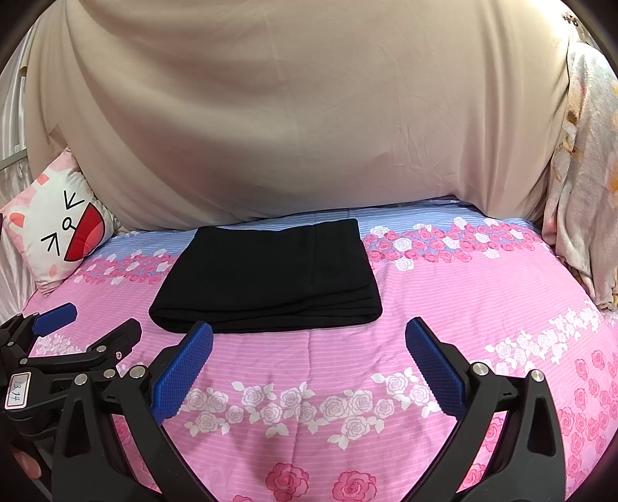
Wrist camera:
Input: What is the distance between the camera and the point at column 242, row 290?
Output: 293 millimeters
Input: From where this photo was taken, how far away is the point at column 317, row 435?
Output: 175 millimeters
Input: distance camera the point at column 407, row 289
Output: 323 millimeters
Input: As seen in the photo, which lies farther from the camera: the point at column 115, row 275 or the point at column 252, row 255?
Output: the point at column 115, row 275
Input: The point at column 164, row 176 is how far from the camera?
Output: 434 millimeters
Input: Please estimate how far the point at column 242, row 290 lies from the point at column 252, row 148.
Output: 239 millimeters
Input: What distance separates the point at column 252, row 148 from the camera?
Output: 370 millimeters
Input: Please estimate how far the point at column 164, row 176 lies from the point at column 252, row 255.
Output: 299 millimeters
